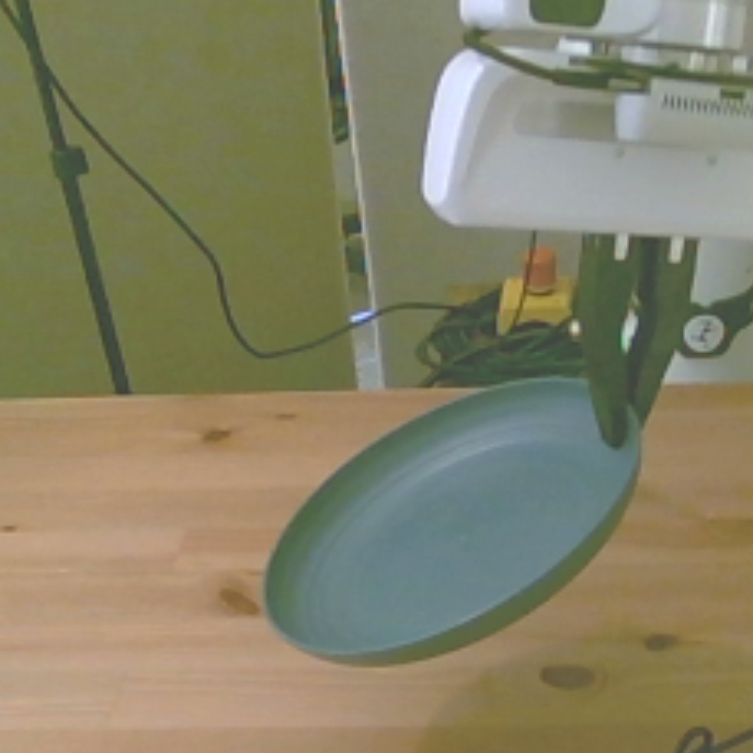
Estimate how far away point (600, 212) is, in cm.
56.0
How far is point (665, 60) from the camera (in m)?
0.537
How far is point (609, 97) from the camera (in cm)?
54.8
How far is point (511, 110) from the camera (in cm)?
53.3
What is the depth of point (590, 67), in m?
0.529
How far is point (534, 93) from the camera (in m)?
0.537
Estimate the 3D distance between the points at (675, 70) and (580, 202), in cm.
6.9
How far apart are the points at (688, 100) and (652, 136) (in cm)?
2.2
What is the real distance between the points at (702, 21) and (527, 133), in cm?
8.3
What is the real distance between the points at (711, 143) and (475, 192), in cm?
11.1
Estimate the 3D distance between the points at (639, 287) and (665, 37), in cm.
11.1
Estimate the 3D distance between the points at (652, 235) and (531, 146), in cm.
7.3
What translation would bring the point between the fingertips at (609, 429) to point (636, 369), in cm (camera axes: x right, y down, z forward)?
1.1, -2.7, -1.8
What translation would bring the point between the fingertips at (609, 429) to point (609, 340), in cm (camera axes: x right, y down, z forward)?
-0.2, -3.9, -2.7
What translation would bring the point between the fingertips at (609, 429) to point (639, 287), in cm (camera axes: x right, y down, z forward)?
1.1, -6.3, -3.0
